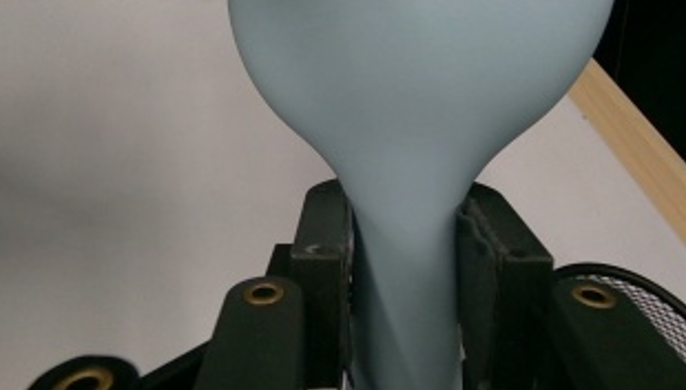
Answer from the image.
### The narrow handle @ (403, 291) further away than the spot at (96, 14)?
No

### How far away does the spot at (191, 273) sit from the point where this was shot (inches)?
About 10.9in

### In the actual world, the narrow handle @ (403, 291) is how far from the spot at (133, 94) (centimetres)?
About 32.4cm

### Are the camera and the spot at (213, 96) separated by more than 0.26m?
Yes

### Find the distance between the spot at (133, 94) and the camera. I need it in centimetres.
About 34.9cm

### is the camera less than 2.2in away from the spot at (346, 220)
No

